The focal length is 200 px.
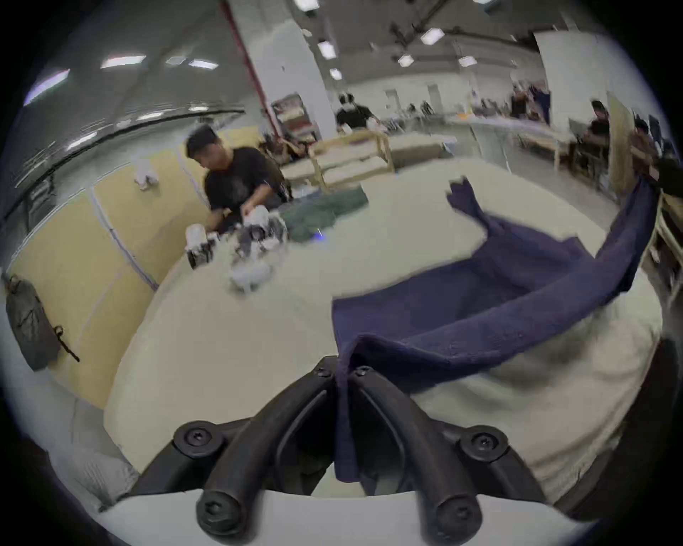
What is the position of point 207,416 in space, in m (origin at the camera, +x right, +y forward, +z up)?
(-0.275, 0.284, -0.294)

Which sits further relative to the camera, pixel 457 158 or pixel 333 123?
pixel 333 123

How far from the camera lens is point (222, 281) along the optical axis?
628 millimetres

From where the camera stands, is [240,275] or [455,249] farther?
[240,275]

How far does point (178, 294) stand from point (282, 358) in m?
0.72

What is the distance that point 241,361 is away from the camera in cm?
36.2

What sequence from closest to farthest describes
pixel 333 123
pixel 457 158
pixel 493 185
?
pixel 493 185
pixel 457 158
pixel 333 123

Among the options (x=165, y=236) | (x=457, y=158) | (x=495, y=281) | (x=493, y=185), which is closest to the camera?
(x=495, y=281)

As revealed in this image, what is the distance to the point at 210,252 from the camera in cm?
84.8

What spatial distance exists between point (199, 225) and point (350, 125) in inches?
105.59

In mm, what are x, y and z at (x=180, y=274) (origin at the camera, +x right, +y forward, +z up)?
(-871, 876, -5)

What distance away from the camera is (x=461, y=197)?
0.49 m

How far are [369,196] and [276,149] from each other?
292.6 cm

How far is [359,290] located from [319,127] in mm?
3761

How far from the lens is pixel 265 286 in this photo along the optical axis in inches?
20.26

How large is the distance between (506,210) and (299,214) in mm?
664

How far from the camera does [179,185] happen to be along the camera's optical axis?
1.30m

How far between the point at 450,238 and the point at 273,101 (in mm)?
3911

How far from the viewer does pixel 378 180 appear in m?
0.79

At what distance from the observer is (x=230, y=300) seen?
530mm

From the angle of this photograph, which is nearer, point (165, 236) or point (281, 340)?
point (281, 340)

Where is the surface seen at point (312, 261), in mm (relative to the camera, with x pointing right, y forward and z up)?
(-76, 520, 30)

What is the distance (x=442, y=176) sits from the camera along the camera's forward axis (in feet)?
2.13
